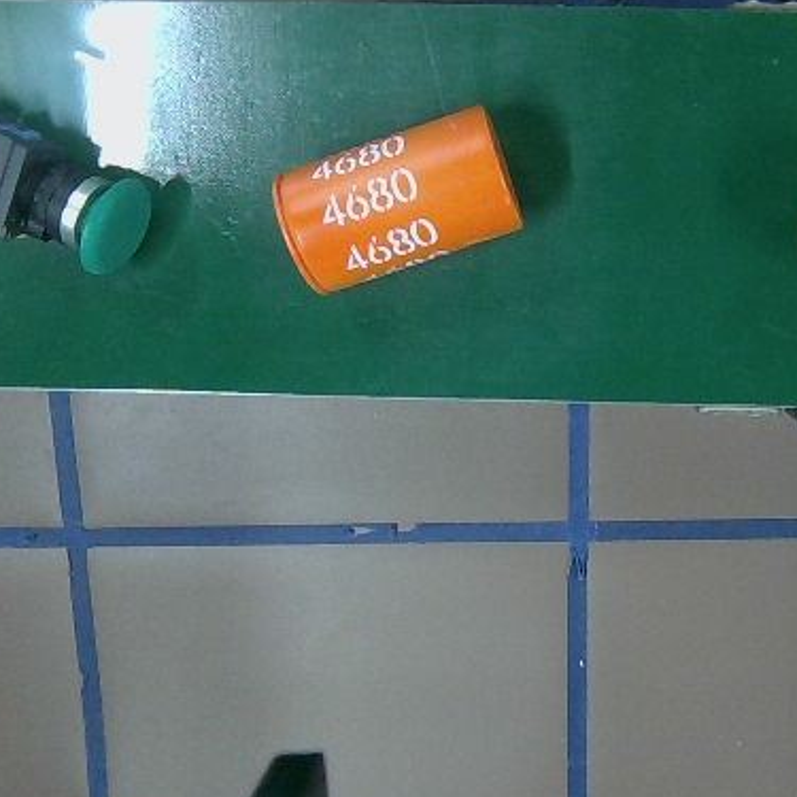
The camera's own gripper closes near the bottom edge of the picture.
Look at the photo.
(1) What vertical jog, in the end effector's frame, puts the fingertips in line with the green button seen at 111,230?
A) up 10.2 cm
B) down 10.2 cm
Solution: A) up 10.2 cm
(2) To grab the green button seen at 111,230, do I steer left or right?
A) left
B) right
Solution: A) left
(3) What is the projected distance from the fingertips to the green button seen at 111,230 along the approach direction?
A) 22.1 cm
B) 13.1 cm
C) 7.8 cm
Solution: A) 22.1 cm
